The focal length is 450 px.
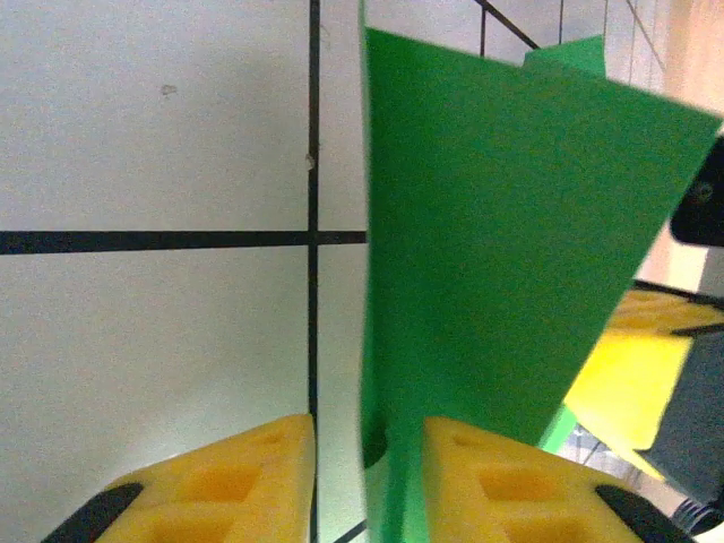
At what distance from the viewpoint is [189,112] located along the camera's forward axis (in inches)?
3.81

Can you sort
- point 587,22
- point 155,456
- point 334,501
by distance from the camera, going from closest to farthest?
point 155,456 → point 334,501 → point 587,22

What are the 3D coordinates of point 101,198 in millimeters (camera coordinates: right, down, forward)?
(-49, -14, 85)

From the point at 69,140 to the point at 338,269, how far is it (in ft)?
0.25

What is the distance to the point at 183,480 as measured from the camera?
0.07 metres

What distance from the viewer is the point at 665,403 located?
12.0 cm

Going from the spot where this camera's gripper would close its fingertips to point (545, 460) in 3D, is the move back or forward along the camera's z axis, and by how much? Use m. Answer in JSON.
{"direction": "back", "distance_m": 0.023}

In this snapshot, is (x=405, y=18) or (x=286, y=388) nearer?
(x=286, y=388)

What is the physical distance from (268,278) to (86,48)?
0.06 meters

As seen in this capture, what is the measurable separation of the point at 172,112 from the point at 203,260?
32mm

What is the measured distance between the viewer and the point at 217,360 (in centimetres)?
10.7

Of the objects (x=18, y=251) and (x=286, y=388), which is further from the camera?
(x=286, y=388)

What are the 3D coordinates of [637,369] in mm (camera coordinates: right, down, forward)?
(76, 26, 122)

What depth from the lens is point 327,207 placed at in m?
0.13

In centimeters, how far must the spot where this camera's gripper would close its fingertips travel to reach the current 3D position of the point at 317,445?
4.7

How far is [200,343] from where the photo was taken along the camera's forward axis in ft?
0.34

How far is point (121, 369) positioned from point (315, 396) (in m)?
0.06

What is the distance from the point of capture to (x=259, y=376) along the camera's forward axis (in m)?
0.12

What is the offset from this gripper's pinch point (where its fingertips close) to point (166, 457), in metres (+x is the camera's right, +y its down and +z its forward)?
(-0.044, 0.007, 0.005)

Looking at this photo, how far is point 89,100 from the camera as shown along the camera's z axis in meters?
0.08

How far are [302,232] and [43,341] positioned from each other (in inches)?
2.56

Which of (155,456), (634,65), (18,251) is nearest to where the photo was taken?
(18,251)

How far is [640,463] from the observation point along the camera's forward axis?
12.8 centimetres

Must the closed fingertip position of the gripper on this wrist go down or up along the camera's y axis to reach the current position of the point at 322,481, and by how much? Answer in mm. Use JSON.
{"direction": "down", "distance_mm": 30}

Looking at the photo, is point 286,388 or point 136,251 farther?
point 286,388

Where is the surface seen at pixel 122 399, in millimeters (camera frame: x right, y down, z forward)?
(-49, 26, 91)
